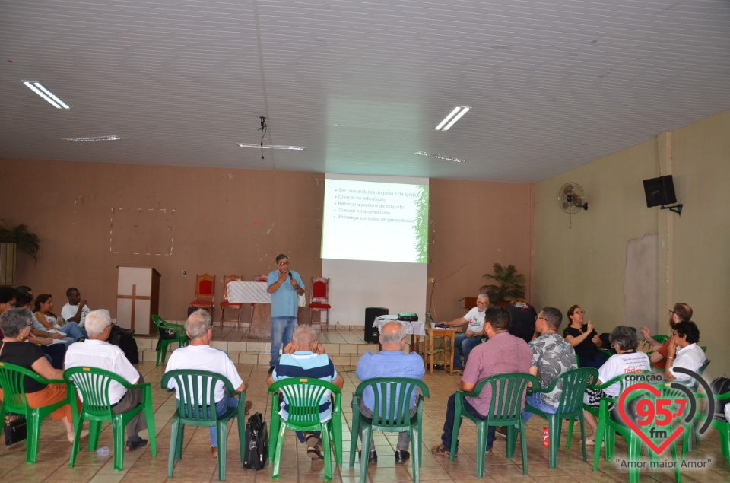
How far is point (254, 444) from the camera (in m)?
3.863
